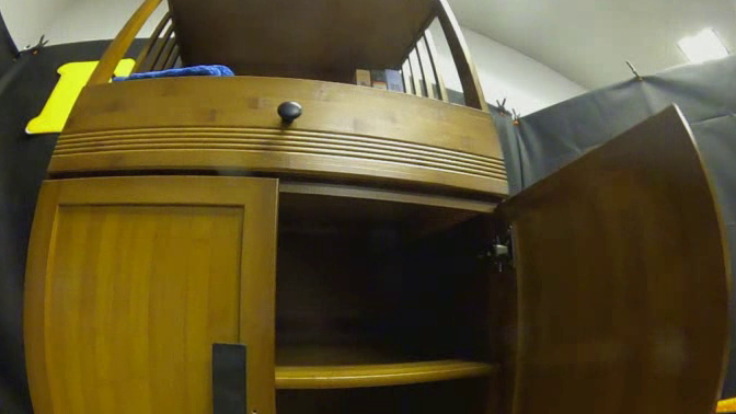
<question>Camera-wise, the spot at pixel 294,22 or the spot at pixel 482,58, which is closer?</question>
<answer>the spot at pixel 294,22</answer>
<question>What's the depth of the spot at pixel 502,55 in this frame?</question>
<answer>approx. 200.4 cm</answer>
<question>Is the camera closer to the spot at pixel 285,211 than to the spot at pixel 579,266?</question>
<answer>no</answer>
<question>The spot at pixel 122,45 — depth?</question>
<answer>approx. 40.4 cm</answer>
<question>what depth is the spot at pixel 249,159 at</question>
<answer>approx. 35.1 cm</answer>
